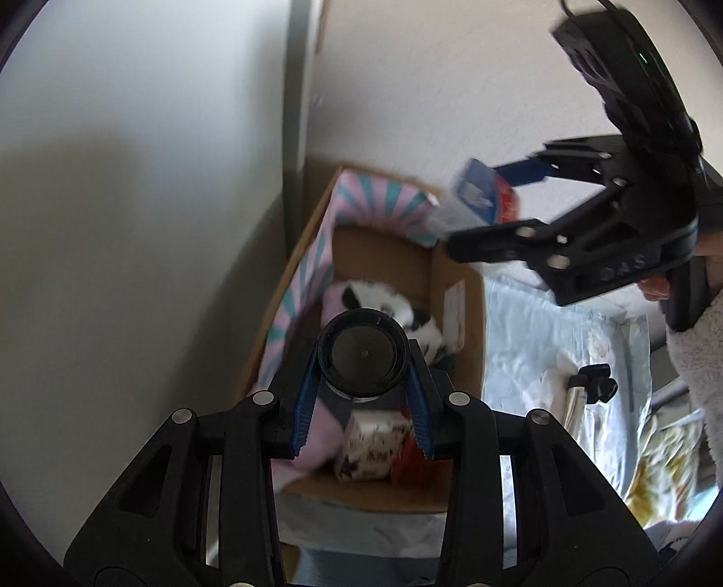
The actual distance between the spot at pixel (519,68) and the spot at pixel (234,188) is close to 28.6cm.
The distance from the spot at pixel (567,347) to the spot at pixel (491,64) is 38.8cm.
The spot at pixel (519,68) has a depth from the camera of 17.3cm.
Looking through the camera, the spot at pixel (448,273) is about 30.1cm away.
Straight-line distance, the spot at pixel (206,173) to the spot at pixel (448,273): 25.6cm.
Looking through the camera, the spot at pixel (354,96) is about 25.2cm away.
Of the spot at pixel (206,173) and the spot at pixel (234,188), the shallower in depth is the spot at pixel (206,173).
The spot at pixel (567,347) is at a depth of 33.0cm.
